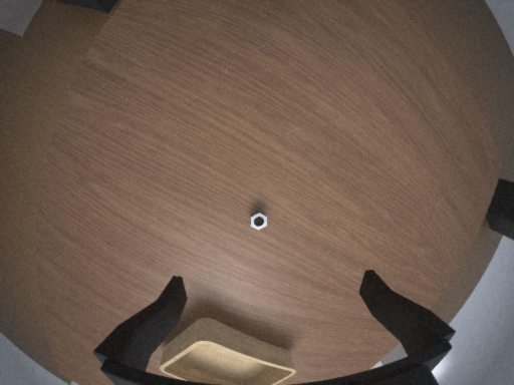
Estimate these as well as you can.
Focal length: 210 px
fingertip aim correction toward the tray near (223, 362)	6.5 cm to the left, then 26.1 cm down
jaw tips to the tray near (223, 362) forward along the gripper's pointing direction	9.7 cm
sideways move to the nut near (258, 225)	0.9 cm to the left
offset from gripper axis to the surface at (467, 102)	35.8 cm to the right, then 17.4 cm up
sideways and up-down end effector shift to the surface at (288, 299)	3.1 cm to the right, then 11.9 cm down
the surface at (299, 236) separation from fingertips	12.5 cm
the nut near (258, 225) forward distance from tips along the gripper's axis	10.6 cm
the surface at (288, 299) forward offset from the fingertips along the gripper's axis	11.5 cm
